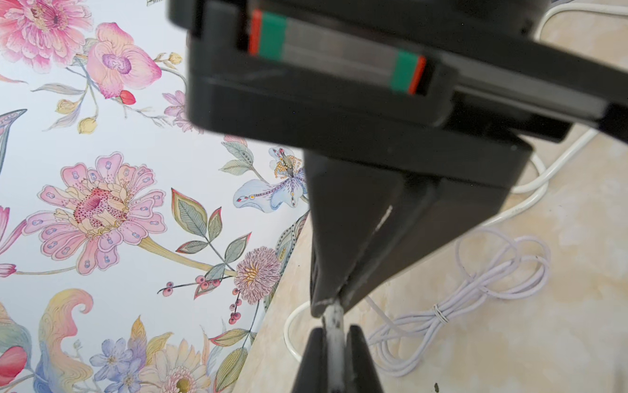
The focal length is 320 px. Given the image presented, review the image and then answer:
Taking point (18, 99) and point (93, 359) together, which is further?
point (93, 359)

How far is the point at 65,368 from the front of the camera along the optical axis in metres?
0.450

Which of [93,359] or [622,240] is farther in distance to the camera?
[93,359]

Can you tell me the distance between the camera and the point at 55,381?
445 mm

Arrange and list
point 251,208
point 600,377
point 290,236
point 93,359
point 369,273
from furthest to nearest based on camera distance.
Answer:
1. point 290,236
2. point 251,208
3. point 93,359
4. point 600,377
5. point 369,273

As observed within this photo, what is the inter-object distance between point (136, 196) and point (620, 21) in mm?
634

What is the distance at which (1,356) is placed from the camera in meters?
0.419

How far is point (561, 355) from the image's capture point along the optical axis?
0.225m

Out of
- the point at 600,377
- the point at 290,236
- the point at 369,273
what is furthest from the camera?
the point at 290,236

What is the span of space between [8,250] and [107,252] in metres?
0.099

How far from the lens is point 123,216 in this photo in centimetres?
48.3

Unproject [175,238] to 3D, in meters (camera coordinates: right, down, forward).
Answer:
(-0.213, 0.058, 0.519)

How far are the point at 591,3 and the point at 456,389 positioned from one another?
0.414 metres

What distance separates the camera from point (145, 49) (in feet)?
1.635

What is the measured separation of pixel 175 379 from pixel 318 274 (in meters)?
0.520

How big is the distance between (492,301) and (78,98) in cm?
55.7

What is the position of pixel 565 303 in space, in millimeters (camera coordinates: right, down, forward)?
(192, 76, 234)

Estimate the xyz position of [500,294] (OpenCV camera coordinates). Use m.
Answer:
(0.161, 0.078, 0.270)

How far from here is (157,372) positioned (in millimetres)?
504

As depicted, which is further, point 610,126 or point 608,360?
point 608,360

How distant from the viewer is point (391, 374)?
323mm

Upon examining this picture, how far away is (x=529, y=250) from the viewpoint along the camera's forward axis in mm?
269

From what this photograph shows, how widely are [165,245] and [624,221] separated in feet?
1.788
